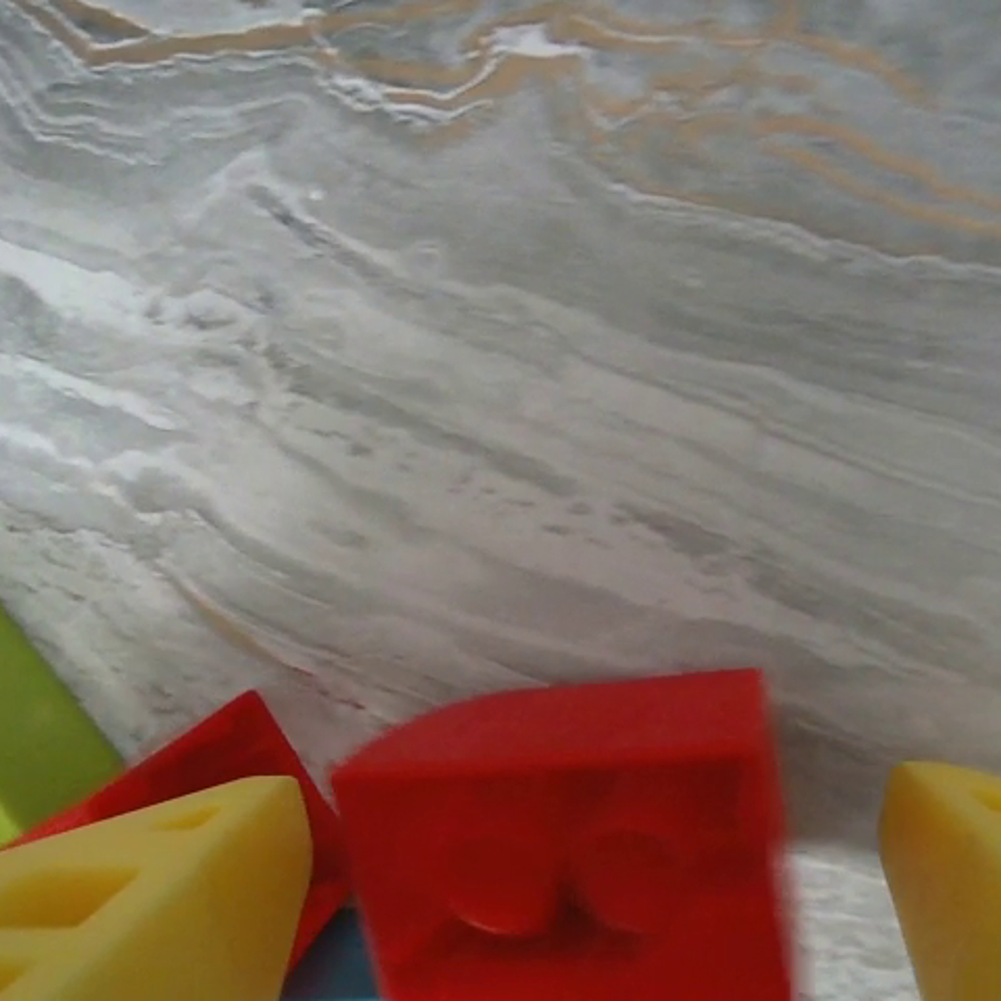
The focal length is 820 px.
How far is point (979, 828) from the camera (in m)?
0.073
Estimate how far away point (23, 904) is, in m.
0.069
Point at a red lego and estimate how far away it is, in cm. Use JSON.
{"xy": [574, 843], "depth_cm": 8.6}
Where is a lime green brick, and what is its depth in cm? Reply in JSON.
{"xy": [9, 751], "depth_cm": 11.1}
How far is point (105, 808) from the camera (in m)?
0.093
